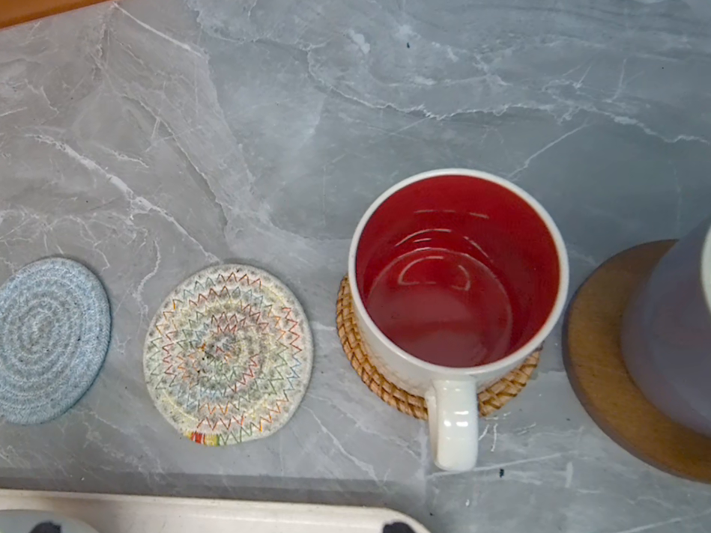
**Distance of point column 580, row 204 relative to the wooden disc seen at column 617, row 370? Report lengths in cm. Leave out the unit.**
9.2

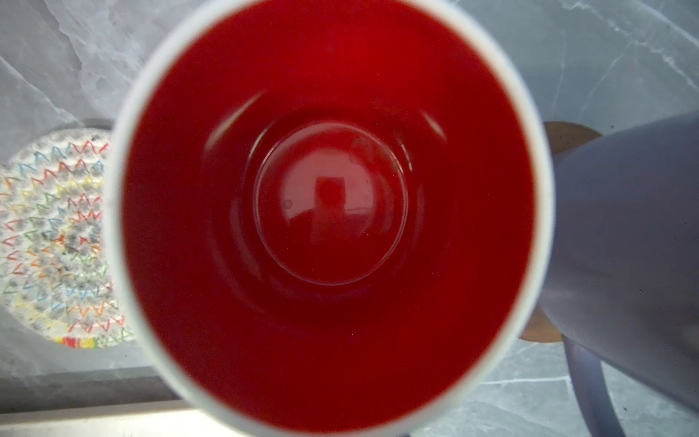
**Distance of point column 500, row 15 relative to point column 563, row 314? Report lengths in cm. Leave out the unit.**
14.3

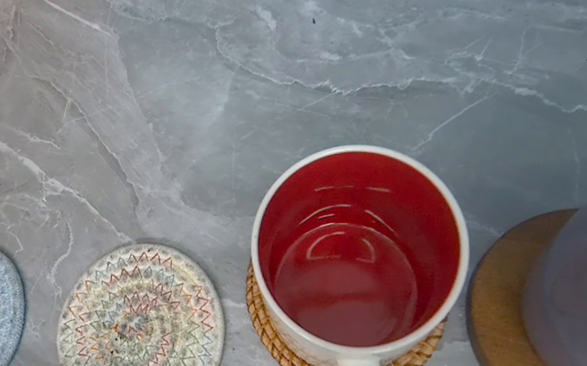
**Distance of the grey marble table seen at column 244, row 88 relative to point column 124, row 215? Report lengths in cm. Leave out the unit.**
12.0

